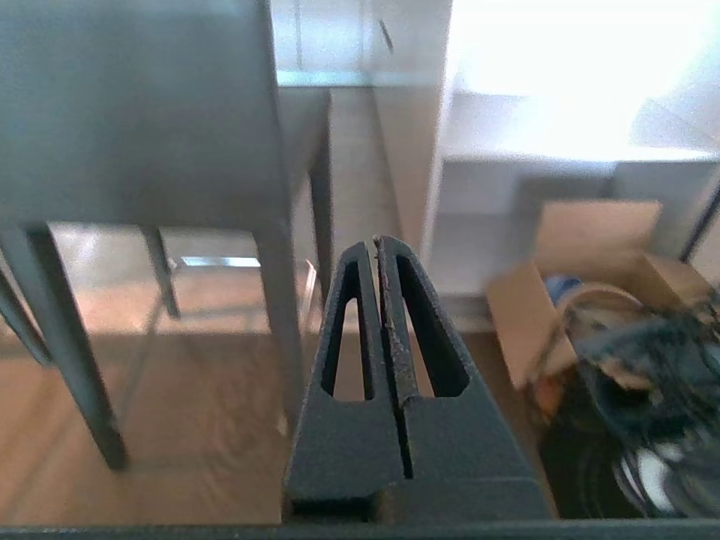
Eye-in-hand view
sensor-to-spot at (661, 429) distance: 0.604 meters
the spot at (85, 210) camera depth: 0.531 meters
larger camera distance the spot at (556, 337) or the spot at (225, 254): The spot at (225, 254)
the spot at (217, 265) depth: 1.318 meters
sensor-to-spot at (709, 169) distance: 0.925 meters
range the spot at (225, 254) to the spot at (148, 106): 0.932 meters
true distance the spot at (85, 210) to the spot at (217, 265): 0.794 meters
